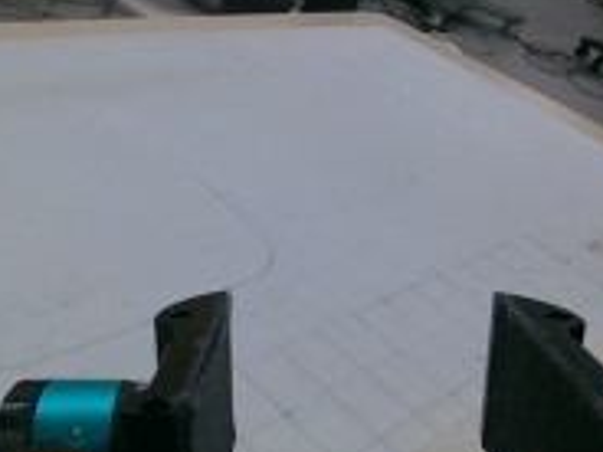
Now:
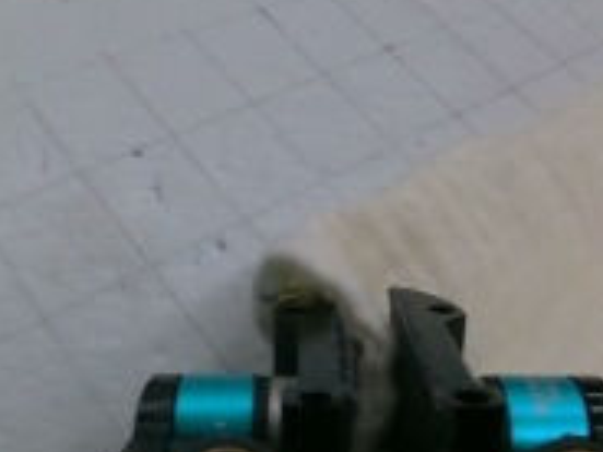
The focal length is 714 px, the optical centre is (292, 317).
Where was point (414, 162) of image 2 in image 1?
out of view
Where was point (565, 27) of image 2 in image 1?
[417, 382]
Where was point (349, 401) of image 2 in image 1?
on the gripper
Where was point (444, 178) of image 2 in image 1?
out of view
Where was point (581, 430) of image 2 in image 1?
on the gripper
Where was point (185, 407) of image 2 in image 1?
on the gripper
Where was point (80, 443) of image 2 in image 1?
out of view
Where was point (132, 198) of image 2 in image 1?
out of view
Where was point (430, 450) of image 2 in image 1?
on the gripper
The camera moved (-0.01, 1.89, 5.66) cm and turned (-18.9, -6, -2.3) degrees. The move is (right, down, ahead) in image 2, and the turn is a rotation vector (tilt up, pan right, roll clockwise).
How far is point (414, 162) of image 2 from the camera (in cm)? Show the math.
In image 1: out of view, so can't triangulate
Estimated depth ≈ 14.8 cm
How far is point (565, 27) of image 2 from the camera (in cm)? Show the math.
In image 1: (417, 382)
Lens distortion: small
With the camera's turn undone = (417, 382) rotated by (18.9, 6, 2.3) degrees = (503, 148)
Parallax in y = 148 − 27 = 121 px
Pixels from centre = 148 − 317 = -169 px
Depth = (focal length × move down − pixels from centre × move ahead) ÷ parallax = (714 × 1.89 − (-169) × 5.66) ÷ 121 = (1349.46 − (-956.54)) ÷ 121 = 2306 ÷ 121 = 19.1 cm
